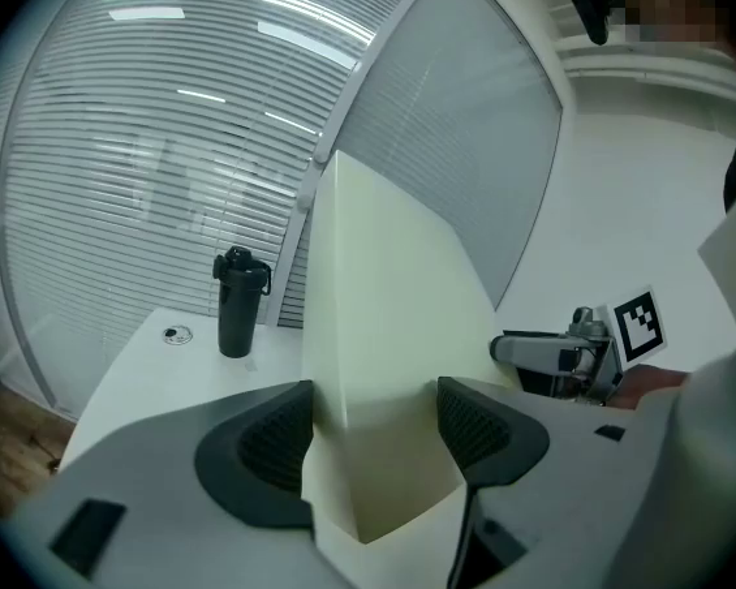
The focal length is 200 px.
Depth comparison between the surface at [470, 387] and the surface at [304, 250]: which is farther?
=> surface at [304, 250]
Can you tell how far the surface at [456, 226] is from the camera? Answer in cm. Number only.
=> 66.9
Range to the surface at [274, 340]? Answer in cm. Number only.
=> 45.5
